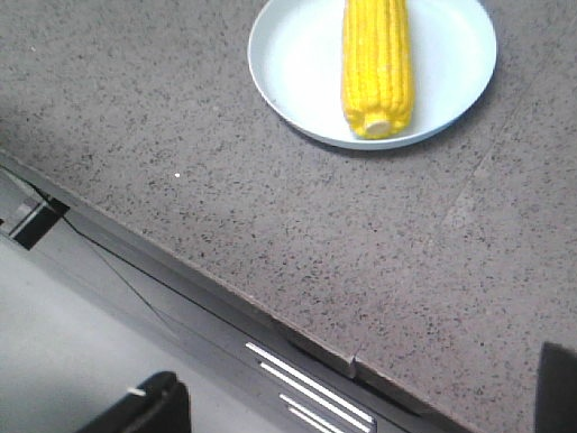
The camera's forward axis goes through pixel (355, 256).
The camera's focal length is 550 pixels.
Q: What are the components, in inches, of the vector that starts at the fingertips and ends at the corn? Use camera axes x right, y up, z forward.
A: (0.4, 5.8, 9.6)
